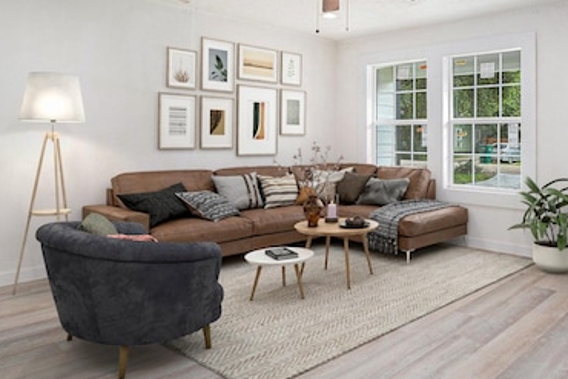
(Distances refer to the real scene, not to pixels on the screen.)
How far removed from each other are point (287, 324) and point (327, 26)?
386cm

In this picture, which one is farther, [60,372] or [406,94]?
[406,94]

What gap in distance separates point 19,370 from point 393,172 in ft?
13.7

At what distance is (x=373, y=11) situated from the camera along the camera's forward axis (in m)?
4.94

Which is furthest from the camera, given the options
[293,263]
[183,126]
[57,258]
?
[183,126]

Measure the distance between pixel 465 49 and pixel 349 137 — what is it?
77.0 inches

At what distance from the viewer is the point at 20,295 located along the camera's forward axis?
4.06 m

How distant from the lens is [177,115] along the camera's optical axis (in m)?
5.19

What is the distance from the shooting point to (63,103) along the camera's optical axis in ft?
13.1

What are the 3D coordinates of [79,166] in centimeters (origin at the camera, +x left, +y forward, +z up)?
(180, 463, 22)

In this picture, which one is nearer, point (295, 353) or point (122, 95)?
point (295, 353)

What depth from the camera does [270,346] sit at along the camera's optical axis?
2890mm

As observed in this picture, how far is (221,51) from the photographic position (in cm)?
544

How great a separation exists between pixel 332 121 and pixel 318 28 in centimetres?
132

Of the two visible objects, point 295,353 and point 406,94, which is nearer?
point 295,353

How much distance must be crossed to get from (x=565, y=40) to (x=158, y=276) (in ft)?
13.9

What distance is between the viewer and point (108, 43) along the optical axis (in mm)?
4707

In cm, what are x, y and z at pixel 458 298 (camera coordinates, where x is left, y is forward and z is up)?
(-132, 359, -82)

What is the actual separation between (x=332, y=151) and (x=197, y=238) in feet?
9.45

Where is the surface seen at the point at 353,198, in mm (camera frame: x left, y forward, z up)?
(-826, 5629, -103)

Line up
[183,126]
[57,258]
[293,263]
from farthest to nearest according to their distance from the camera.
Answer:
[183,126] > [293,263] > [57,258]

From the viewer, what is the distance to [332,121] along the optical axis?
6649mm

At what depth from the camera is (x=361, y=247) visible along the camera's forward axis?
529 cm
